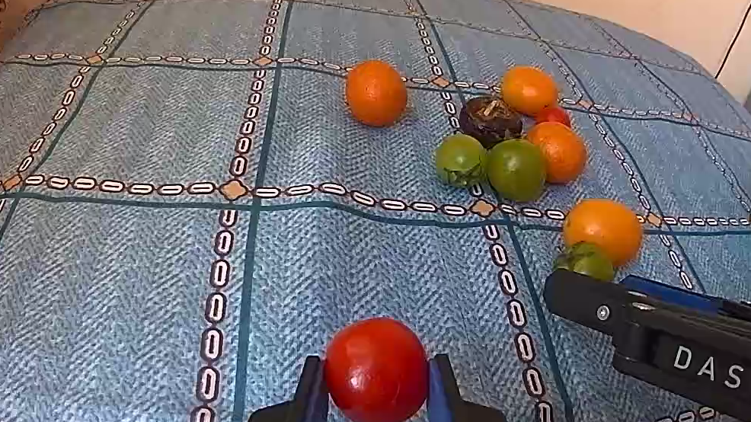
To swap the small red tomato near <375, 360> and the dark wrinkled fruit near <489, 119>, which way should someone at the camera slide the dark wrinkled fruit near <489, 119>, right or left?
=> left
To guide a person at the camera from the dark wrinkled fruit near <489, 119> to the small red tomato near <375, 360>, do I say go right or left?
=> left
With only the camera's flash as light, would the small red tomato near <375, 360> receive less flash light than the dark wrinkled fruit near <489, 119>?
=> no
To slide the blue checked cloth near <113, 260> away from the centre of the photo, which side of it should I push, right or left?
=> right
